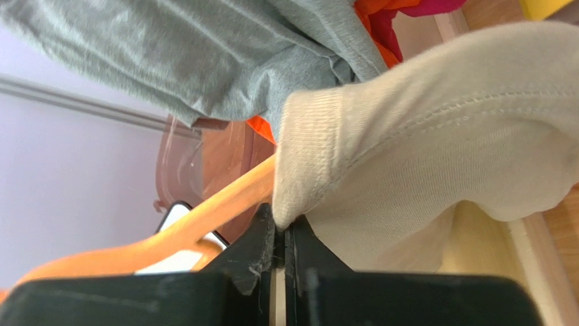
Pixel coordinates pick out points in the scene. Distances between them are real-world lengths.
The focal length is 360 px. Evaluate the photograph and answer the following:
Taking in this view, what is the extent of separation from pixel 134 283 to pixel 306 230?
0.272ft

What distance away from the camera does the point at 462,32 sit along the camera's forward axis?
1.363 feet

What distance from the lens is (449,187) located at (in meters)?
0.146

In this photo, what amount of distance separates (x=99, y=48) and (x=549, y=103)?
412 mm

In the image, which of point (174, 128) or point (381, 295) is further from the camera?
point (174, 128)

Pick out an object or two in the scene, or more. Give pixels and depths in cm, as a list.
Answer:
- plain beige soft cotton t-shirt [453,134]: 12.5 cm

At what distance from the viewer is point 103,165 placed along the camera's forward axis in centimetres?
87.3

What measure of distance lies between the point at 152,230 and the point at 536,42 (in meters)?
0.900

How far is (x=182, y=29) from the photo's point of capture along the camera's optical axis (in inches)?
14.82

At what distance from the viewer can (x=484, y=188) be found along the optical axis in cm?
15.2

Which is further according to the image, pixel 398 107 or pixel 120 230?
pixel 120 230

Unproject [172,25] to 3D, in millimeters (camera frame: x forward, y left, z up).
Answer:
(365, 117, 138)

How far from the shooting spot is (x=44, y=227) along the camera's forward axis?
759 mm

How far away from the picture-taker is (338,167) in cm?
11.1

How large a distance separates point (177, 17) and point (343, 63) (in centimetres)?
20.0

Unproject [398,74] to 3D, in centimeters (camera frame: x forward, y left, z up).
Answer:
(11.5, -3.4, 2.8)

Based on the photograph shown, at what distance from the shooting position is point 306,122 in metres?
0.112

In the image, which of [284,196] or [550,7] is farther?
[550,7]
